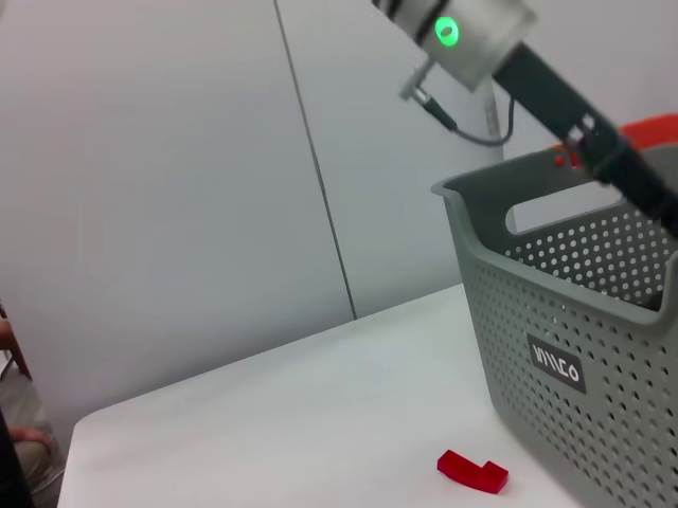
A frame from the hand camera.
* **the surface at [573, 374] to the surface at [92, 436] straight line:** 0.57 m.
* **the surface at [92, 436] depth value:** 0.73 m.
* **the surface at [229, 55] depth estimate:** 0.79 m.
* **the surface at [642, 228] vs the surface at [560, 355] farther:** The surface at [642, 228].
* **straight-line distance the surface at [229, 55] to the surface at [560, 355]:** 0.59 m.
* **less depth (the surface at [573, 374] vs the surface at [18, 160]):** The surface at [573, 374].
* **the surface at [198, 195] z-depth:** 0.82 m.
